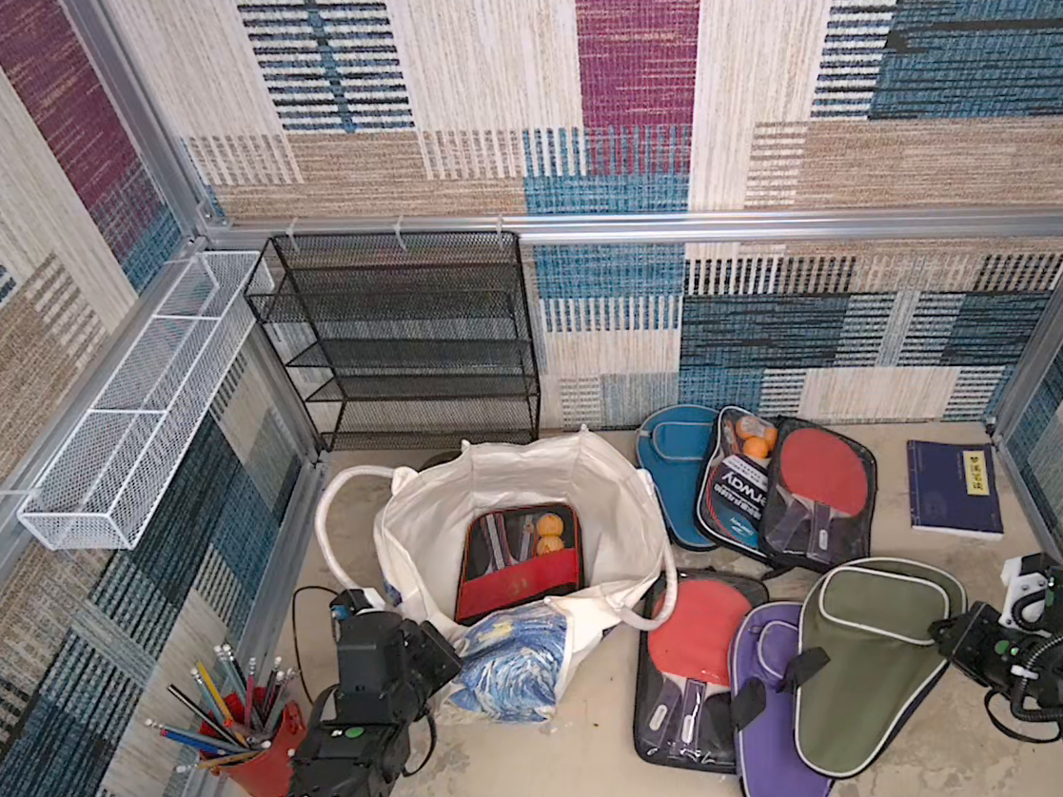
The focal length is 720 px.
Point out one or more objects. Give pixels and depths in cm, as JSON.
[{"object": "dark blue notebook", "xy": [954, 487], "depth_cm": 113.8}, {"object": "black wire shelf rack", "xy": [407, 337], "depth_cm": 111.1}]
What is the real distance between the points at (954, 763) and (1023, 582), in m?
0.267
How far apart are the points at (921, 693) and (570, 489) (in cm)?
52.8
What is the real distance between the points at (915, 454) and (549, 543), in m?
0.619
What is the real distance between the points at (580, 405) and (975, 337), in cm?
64.0
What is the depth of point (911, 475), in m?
1.166
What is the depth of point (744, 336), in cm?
113.2
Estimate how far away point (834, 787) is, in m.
0.853
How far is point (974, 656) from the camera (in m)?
0.724
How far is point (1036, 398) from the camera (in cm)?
117.0
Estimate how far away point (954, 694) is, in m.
0.933
